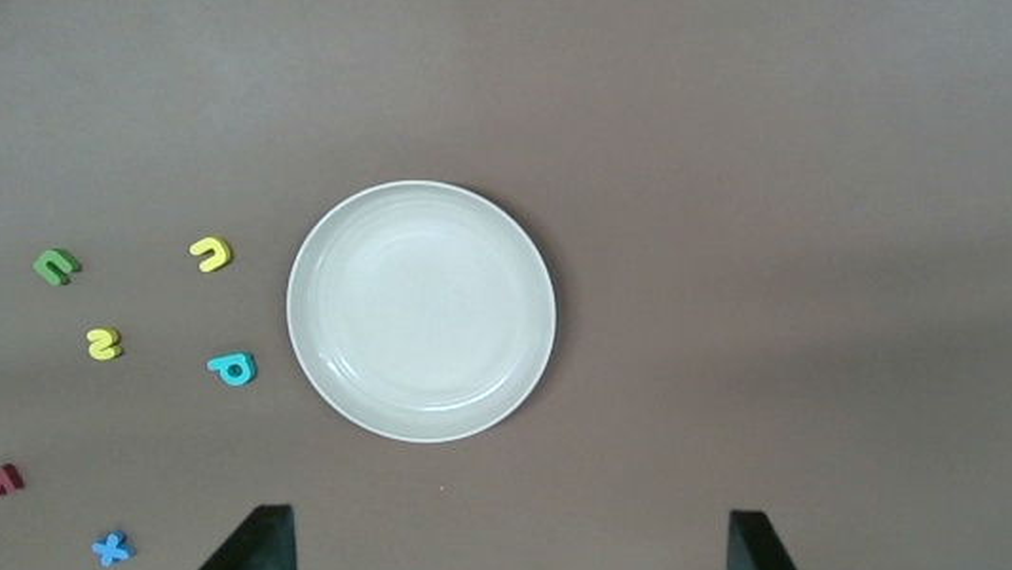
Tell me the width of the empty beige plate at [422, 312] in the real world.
Side to side, the width of the empty beige plate at [422, 312] is about 19.9 centimeters.
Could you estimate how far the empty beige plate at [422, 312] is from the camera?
The distance from the camera to the empty beige plate at [422, 312] is 56.0 centimeters.
